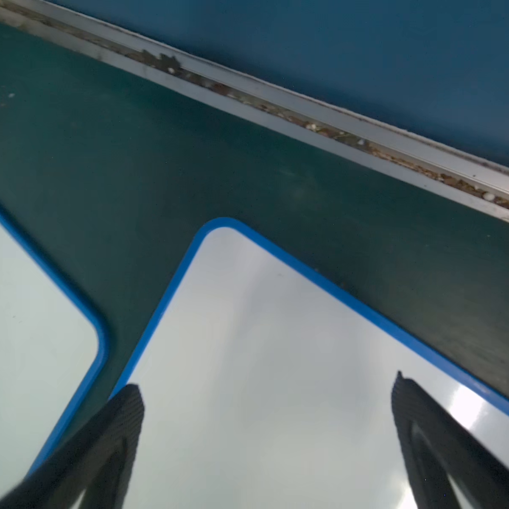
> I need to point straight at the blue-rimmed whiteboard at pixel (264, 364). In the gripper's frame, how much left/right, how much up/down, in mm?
Move the gripper 2 millimetres to the right and 46 millimetres down.
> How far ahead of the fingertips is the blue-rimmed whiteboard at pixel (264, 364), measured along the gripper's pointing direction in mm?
Roughly 56 millimetres.
